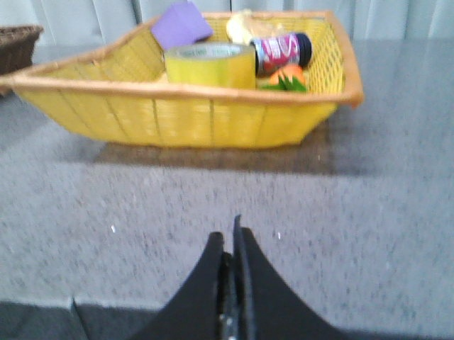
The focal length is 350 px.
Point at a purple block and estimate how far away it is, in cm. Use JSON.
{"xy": [181, 26], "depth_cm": 53.0}
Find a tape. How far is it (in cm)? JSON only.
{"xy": [210, 64], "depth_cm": 38.6}
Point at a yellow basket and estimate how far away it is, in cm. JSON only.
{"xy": [106, 93], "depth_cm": 27.7}
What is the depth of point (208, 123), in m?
0.290
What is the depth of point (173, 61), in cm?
40.3
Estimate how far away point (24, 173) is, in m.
0.319
